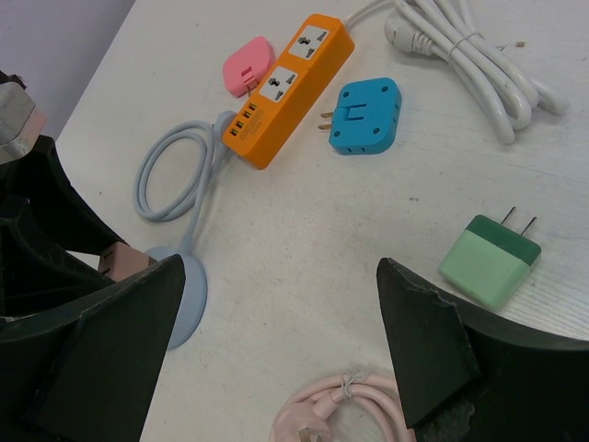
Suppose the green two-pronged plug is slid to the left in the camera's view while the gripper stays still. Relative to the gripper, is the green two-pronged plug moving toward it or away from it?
toward it
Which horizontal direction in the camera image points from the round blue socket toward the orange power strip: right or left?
right
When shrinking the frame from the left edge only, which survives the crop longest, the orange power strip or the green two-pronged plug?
the green two-pronged plug
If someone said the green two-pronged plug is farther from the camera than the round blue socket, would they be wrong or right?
wrong
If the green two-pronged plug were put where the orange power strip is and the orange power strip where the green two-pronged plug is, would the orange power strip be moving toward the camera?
yes
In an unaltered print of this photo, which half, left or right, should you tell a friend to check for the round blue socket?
left
